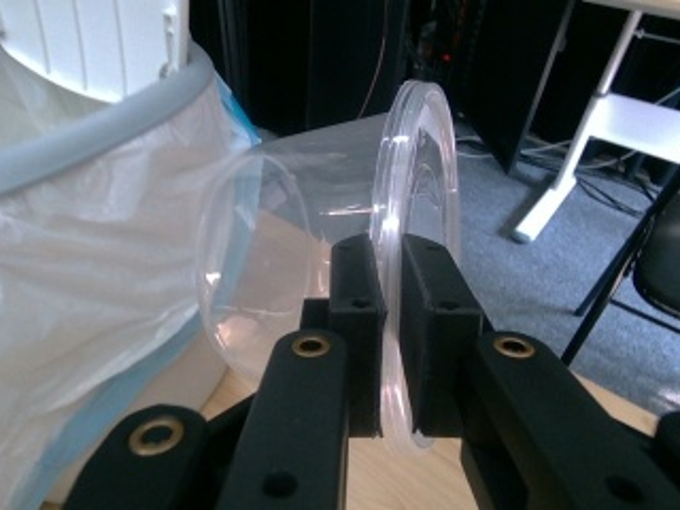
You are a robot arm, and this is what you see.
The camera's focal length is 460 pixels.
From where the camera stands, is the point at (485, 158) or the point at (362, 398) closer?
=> The point at (362, 398)
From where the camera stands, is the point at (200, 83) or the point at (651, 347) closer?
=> The point at (200, 83)
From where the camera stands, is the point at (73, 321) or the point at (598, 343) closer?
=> The point at (73, 321)
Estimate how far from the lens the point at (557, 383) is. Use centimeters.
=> Around 6.3 cm
